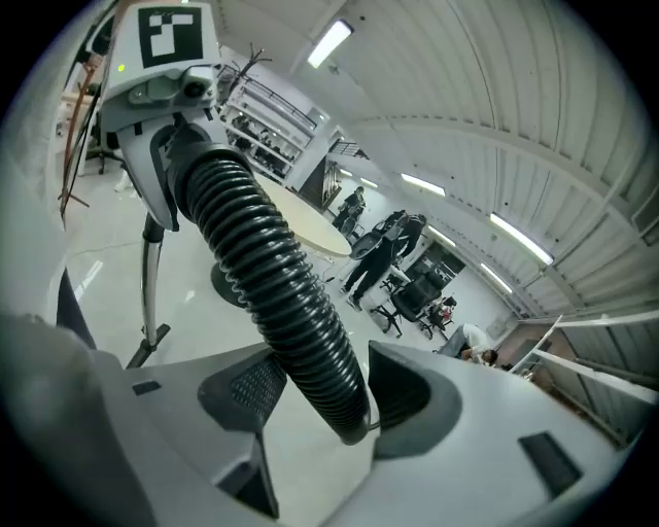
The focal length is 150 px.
**Question:** hey which is further back, pixel [326, 125] or the hose at [270, 270]
**Answer:** Pixel [326, 125]

**Question:** Can you tell how far pixel [395, 237] is from the camera (m)? Round it.
**Answer:** 1.7 m

**Question:** Give the depth of pixel [358, 131] relative to the camera. Answer in m. Round it.
**Answer:** 3.3 m

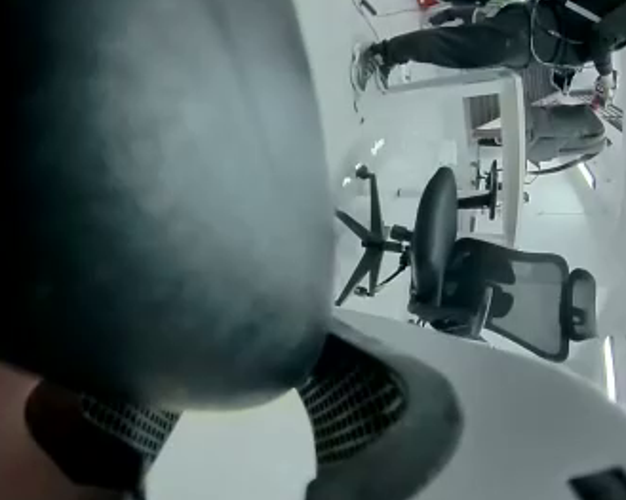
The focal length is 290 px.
**Question:** hey which is further back, pixel [406, 12] or pixel [434, 227]
**Answer:** Pixel [406, 12]

**Question:** Can you tell how far pixel [400, 215] is from the camera (m)? Round it.
**Answer:** 2.1 m

**Question:** Give the depth of pixel [366, 12] relative to the camera. Answer in m. Round it.
**Answer:** 1.4 m

